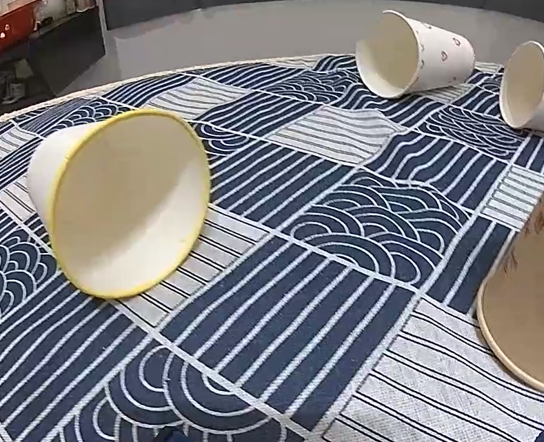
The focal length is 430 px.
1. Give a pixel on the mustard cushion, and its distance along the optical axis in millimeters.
not in the image
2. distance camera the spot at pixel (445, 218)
200 millimeters
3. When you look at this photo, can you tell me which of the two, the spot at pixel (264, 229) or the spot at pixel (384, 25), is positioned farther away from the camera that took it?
the spot at pixel (384, 25)
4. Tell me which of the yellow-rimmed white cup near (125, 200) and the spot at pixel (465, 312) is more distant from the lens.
the yellow-rimmed white cup near (125, 200)
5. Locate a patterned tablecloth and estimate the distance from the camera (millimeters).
(334, 347), 146 millimeters
